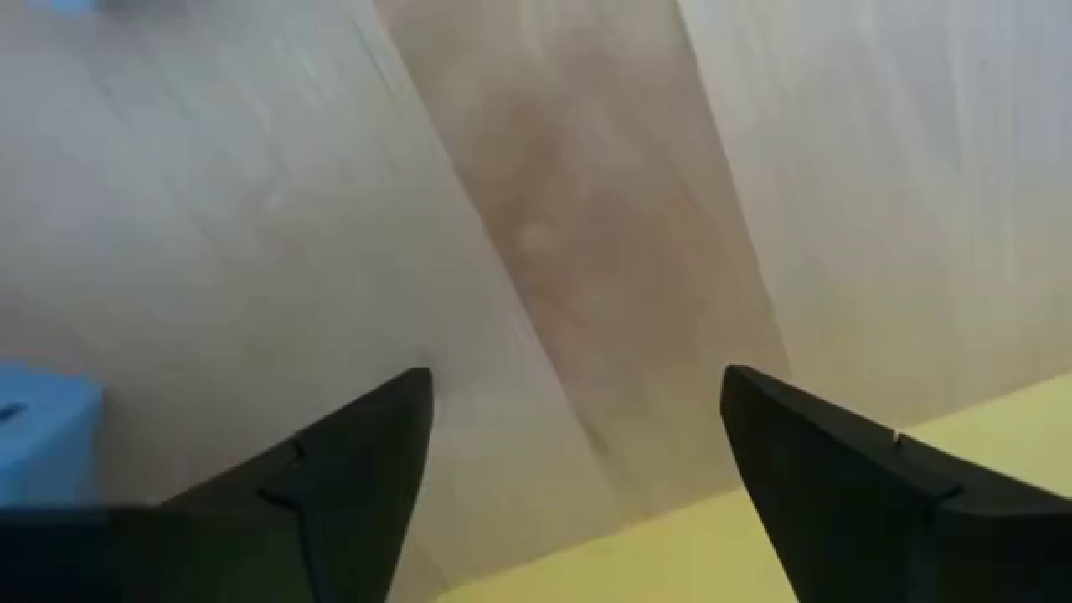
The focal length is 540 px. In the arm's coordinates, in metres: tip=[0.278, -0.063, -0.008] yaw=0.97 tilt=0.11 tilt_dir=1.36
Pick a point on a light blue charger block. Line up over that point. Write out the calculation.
Light blue charger block: at (51, 402)
Where the gripper would land: (583, 381)
Offset right in the picture ≈ -0.098 m
Offset up in the picture ≈ 0.005 m, ignoring height (the point only appears below the landing spot because of the viewpoint)
Picture right, in the arm's axes = (cos(yaw), sin(yaw)) = (cos(0.97), sin(0.97)) = (0.565, 0.825)
Picture up, in the arm's axes = (-sin(yaw), cos(yaw)) = (-0.825, 0.565)
Move = offset right × picture right + offset up × picture up = -0.098 × (0.565, 0.825) + 0.005 × (-0.825, 0.565) = (-0.059, -0.078) m
Target = tip + move = (0.278, -0.063) + (-0.059, -0.078) = (0.219, -0.141) m
Length of the move = √((-0.059)² + (-0.078)²) = 0.098 m
Lined up before the move (within 0.02 m)? 0.098 ≥ 0.02, so no
